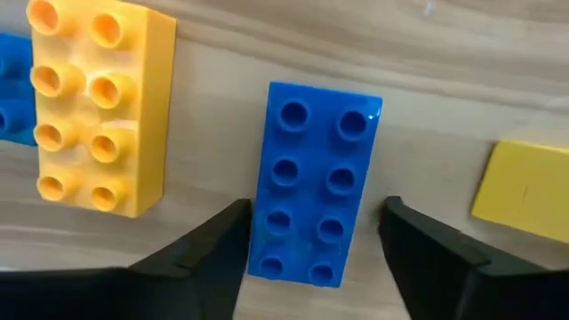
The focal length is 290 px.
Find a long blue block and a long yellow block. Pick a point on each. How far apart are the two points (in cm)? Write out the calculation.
Long blue block: at (313, 183), depth ≈ 8.7 cm
Long yellow block: at (97, 107), depth ≈ 8.3 cm
Offset across the image ≈ 6.6 cm
Depth offset = 8.7 - 8.3 = 0.4 cm
Total distance = √(offset across the image² + depth offset²) = √(6.6² + 0.4²) = 6.6 cm
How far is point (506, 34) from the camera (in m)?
0.09
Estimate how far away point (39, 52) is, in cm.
7.9
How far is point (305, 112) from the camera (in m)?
0.08
